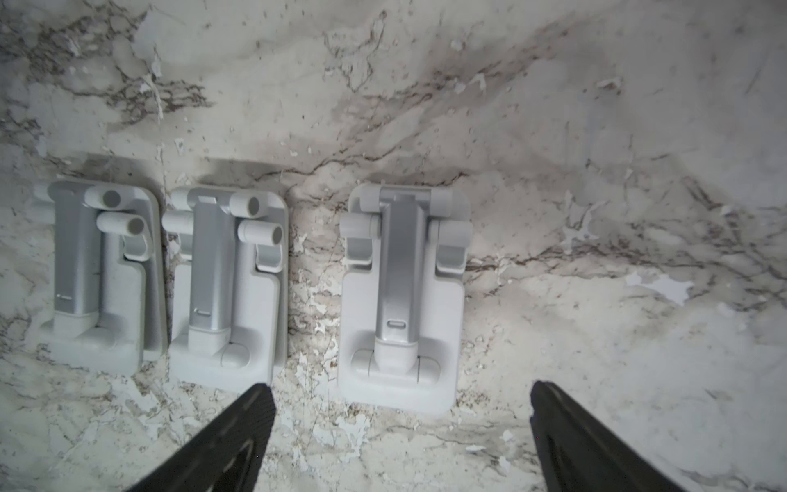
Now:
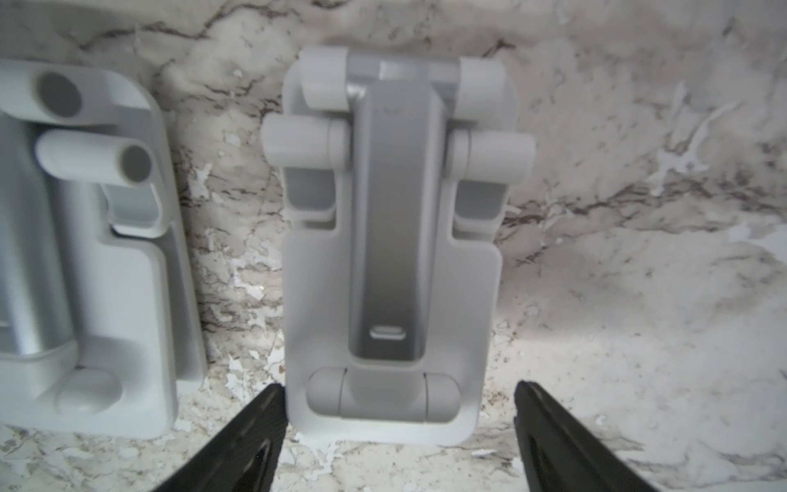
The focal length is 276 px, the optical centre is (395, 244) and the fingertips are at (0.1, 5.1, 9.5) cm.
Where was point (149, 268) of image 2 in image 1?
[273, 289]
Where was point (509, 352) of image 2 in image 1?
[485, 360]
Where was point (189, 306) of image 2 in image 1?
[284, 315]
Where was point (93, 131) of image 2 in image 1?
[258, 219]
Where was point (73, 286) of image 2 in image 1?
[234, 297]
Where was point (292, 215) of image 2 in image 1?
[348, 262]
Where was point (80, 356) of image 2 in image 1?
[231, 336]
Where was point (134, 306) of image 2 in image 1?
[261, 310]
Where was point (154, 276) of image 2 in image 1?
[274, 293]
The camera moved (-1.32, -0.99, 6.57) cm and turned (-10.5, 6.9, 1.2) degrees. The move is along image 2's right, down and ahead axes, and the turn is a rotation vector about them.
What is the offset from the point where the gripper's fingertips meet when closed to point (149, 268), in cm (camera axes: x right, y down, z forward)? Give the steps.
Same point in image 1: (273, 289)
Lens distortion: small
Without the rotation = (273, 289) rotated by (10.5, -6.9, -1.2) degrees = (233, 242)
Shift in x = 233 - 149 = 84 px
Pixels from centre = 233 - 395 = -162 px
Depth = (focal length * move right - pixels from centre * move ahead) / shift = (276 * (-1.32) - (-162) * 6.57) / 84 = (-364.32 - (-1064.34)) / 84 = 700.02 / 84 = 8.3 cm
Right of the camera = (x - centre x) * depth / focal length = (149 - 395) * 8.3 / 276 = -7.4 cm
Down from the camera = (y - centre y) * depth / focal length = (268 - 244) * 8.3 / 276 = 0.7 cm
From the fingertips = (right, down, depth) - fingertips = (-7.4, 0.7, 8.3) - (0.1, 5.1, 9.5) = (-7.5, -4.4, -1.2) cm
Would the fingertips close on that exact spot? no
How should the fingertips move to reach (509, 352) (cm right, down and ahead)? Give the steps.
Same point in image 1: (485, 360)
Lens distortion: small
Without the rotation = (485, 360) rotated by (10.5, -6.9, -1.2) degrees = (447, 300)
Shift in x = 447 - 509 = -62 px
Pixels from centre = 447 - 395 = 52 px
Depth = (focal length * move right - pixels from centre * move ahead) / shift = (276 * (-1.32) - 52 * 6.57) / (-62) = (-364.32 - 341.64) / (-62) = -705.96 / (-62) = 11.4 cm
Right of the camera ~ 4.7 cm
Down from the camera ~ 4.2 cm
From the fingertips = (right, down, depth) - fingertips = (4.7, 4.2, 11.4) - (0.1, 5.1, 9.5) = (4.6, -0.9, 1.9) cm
Would the fingertips close on that exact spot? no
